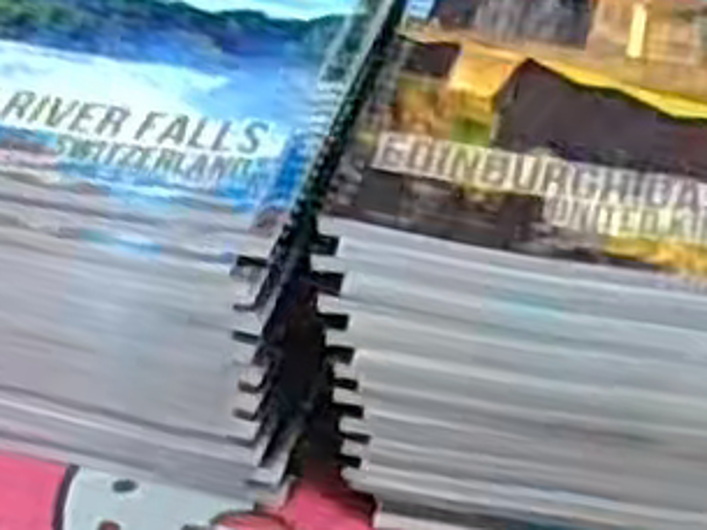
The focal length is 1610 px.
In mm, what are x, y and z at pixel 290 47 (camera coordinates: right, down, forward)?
(-21, -73, 535)

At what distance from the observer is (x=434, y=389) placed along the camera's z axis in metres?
0.491

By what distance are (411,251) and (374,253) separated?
0.036ft

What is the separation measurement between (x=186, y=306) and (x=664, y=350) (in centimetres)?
14.4

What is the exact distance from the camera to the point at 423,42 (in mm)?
536

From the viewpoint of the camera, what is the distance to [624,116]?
0.503 m

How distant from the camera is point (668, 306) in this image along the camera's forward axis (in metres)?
0.452

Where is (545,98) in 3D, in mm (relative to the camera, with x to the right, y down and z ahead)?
(61, -53, 511)

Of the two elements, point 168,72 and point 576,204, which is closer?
point 576,204

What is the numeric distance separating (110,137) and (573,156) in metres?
0.142

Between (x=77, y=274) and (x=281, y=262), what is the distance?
0.069 m

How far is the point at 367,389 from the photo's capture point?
0.495 m

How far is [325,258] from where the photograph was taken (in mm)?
469

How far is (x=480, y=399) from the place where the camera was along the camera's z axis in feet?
1.603

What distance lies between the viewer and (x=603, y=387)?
47.6 centimetres

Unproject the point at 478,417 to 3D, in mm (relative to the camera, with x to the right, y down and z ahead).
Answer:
(38, 47, 494)

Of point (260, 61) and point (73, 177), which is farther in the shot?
point (260, 61)

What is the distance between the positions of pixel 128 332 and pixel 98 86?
0.080 m

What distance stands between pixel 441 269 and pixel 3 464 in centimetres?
17.9

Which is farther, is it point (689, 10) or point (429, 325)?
point (689, 10)

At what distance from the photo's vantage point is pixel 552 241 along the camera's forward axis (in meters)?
0.460
